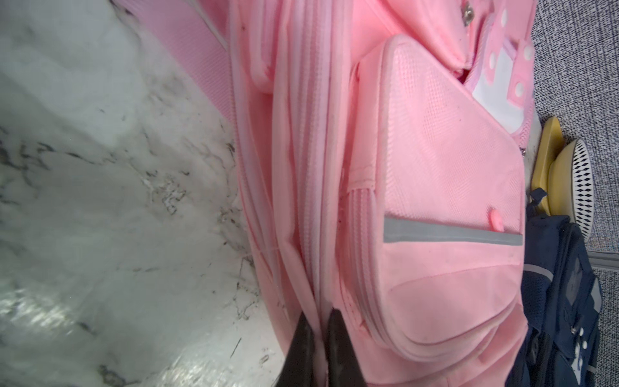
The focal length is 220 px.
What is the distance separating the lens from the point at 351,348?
70 mm

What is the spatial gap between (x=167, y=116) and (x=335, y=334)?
119 mm

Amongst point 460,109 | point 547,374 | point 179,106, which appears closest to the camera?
point 179,106

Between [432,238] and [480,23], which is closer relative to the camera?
[432,238]

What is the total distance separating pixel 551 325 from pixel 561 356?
2.19 inches

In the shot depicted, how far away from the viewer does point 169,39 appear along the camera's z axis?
0.108 meters

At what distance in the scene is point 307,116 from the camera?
7.8 cm

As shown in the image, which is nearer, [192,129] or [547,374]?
[192,129]

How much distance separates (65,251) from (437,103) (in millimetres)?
188

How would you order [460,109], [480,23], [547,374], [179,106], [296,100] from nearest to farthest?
1. [296,100]
2. [179,106]
3. [460,109]
4. [480,23]
5. [547,374]

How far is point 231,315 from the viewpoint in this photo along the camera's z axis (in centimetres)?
12.0

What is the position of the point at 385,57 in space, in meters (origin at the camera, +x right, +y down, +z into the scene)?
(0.033, -0.059, 0.099)

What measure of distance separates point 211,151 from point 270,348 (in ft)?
0.373

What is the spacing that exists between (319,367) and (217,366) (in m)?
0.075

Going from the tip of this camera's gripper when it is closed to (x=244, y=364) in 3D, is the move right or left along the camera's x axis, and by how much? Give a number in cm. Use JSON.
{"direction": "left", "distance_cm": 3.9}

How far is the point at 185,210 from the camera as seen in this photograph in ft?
0.360

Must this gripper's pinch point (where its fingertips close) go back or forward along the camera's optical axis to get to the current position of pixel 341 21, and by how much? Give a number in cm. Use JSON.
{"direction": "back", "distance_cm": 1.8}

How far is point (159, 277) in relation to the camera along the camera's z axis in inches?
4.06

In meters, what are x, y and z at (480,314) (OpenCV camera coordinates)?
(0.120, 0.080, 0.155)

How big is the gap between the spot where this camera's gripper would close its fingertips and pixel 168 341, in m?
0.072

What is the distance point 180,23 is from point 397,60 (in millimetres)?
109

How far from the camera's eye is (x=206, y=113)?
11.6 cm

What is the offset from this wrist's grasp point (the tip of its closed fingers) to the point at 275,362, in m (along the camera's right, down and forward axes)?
(-0.023, 0.046, 0.037)

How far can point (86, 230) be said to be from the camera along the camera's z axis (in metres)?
0.091

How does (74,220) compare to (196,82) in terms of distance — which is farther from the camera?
(196,82)

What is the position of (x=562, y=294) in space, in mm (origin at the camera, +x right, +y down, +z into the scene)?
(374, 139, 323)

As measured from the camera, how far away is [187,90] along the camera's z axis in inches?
4.40
